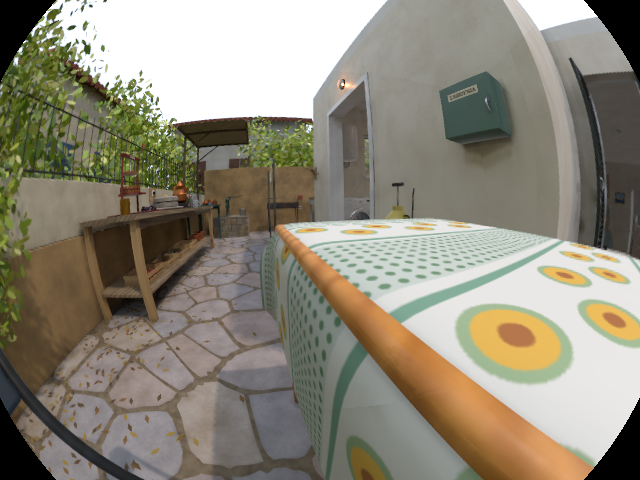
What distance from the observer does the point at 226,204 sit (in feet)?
16.185

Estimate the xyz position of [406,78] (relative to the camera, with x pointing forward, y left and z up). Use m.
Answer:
(1.258, -0.679, 1.268)

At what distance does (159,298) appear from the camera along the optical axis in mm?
1580

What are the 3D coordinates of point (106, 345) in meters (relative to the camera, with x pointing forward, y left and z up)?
(0.781, 1.402, -0.693)

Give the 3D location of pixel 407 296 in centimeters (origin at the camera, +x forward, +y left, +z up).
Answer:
(12.3, -5.5, -3.5)

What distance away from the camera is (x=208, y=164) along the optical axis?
763.6cm

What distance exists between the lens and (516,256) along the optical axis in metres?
0.183

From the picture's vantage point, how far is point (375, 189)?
196.0 centimetres

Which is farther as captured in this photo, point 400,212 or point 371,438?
point 400,212

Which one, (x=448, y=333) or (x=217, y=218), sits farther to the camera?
(x=217, y=218)

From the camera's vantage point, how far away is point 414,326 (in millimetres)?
95

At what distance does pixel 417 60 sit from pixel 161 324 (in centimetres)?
271.0

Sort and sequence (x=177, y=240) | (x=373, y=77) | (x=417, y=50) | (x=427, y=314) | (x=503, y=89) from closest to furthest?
(x=427, y=314) < (x=503, y=89) < (x=417, y=50) < (x=373, y=77) < (x=177, y=240)

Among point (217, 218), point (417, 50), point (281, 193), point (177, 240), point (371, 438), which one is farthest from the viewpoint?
point (281, 193)

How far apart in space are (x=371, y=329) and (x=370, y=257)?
0.380 feet

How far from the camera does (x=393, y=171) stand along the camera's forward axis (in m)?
1.656

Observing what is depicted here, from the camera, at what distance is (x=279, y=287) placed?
396mm

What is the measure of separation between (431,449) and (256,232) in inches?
232.97

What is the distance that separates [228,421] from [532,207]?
5.138ft

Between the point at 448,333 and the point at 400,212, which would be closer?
the point at 448,333

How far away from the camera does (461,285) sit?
0.420 ft

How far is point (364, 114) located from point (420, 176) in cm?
323.2

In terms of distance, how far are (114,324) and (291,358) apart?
5.763ft
